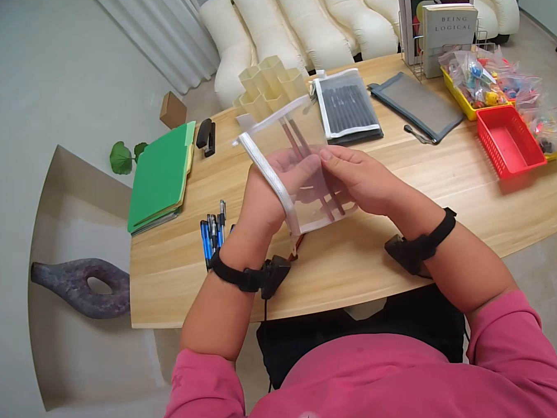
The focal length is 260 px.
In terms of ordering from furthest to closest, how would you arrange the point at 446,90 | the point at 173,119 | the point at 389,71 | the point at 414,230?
the point at 173,119, the point at 389,71, the point at 446,90, the point at 414,230

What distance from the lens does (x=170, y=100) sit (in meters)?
1.841

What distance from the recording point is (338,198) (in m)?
0.393

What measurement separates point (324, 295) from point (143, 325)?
1.616ft

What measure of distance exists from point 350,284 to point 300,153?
23.6 centimetres

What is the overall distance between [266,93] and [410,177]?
41.5 cm

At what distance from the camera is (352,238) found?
44.1 cm

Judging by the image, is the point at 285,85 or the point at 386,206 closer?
the point at 386,206

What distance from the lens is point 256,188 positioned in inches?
13.36

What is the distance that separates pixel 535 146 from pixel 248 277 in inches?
23.29

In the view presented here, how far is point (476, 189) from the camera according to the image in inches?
14.99

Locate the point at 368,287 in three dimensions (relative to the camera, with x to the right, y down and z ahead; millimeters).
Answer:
(151, 135, 400)

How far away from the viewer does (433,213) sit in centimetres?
30.5

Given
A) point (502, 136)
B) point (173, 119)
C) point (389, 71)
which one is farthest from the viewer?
point (173, 119)

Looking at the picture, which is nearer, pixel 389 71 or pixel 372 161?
pixel 372 161

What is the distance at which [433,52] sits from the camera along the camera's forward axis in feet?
1.392

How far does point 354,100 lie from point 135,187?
2.284 ft

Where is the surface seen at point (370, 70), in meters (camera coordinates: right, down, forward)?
(0.230, -0.366, 0.566)

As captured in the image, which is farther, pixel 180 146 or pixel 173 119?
pixel 173 119

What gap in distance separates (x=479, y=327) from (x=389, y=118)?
0.456 metres

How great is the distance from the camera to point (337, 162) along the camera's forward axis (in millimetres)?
350

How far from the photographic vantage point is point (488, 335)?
21.8 cm

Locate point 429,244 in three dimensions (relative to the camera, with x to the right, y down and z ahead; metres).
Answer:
(0.209, 0.050, 0.310)
